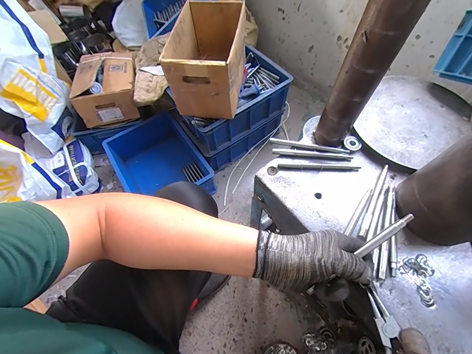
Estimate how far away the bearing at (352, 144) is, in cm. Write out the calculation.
Endpoints: (343, 144), (361, 144)
Actual size: about 3.9 cm
Size in the image = 361 - 343 = 18 px
Focal length: about 230 px
Depth = focal length * actual size / size in the image = 230 * 3.9 / 18 = 49.8 cm
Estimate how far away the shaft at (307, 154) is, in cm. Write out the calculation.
Endpoints: (272, 151), (353, 158)
Actual size: about 17.1 cm
Size in the image = sqrt((353 - 272)^2 + (158 - 151)^2) = 81 px
Depth = focal length * actual size / size in the image = 230 * 17.1 / 81 = 48.6 cm
